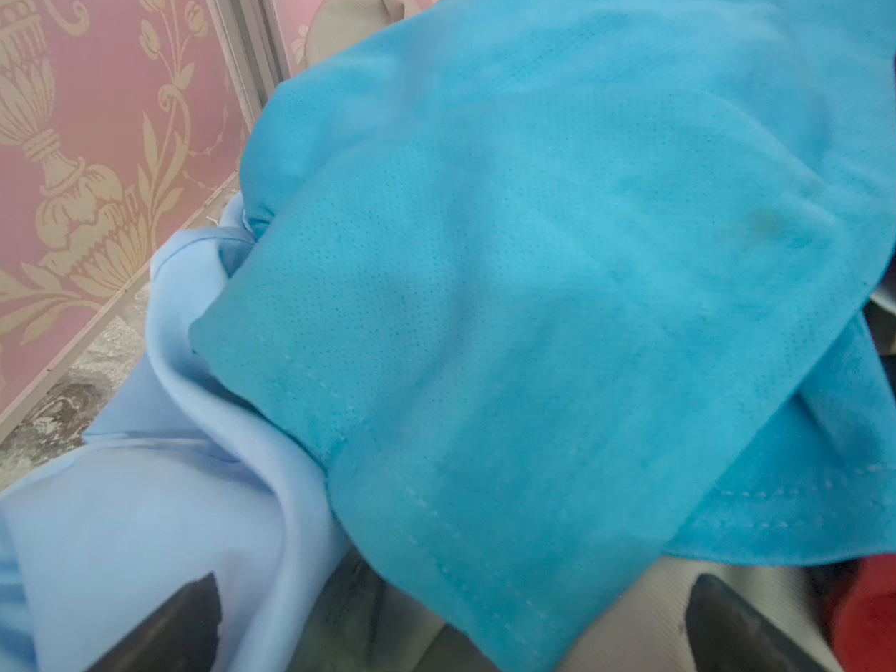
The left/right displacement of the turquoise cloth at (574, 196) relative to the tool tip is 3 centimeters to the right.
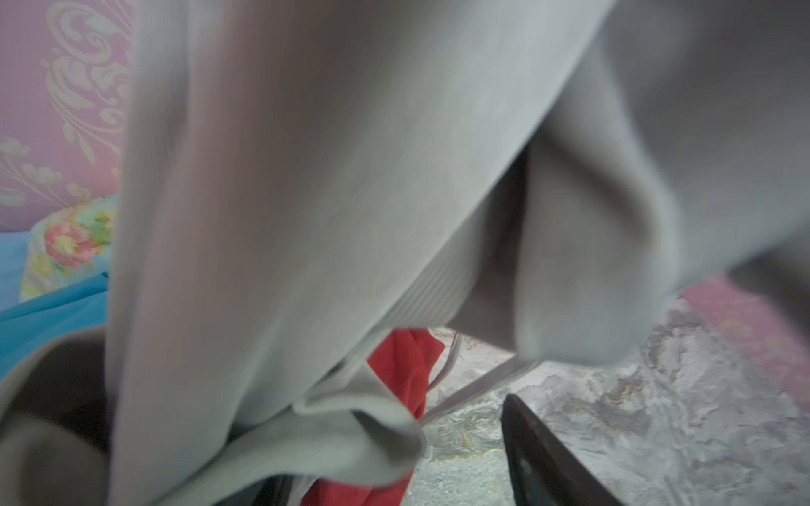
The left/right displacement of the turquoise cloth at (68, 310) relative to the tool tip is 31 centimeters to the left.
